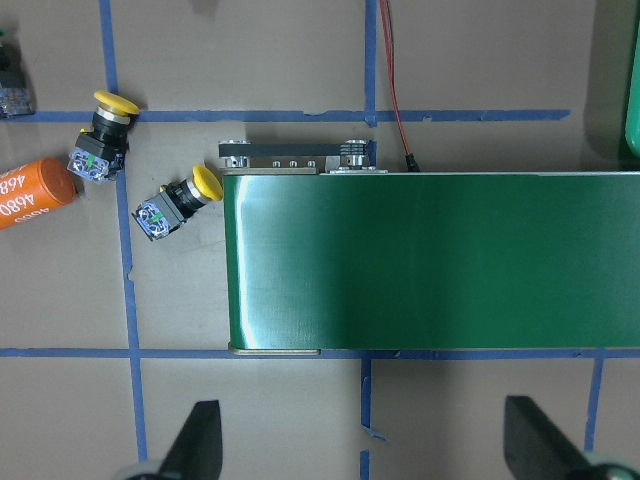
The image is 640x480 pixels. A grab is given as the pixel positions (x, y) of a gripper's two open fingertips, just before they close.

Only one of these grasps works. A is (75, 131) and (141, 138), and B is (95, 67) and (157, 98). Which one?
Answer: A

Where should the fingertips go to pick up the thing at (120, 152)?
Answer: [[76, 122], [137, 151]]

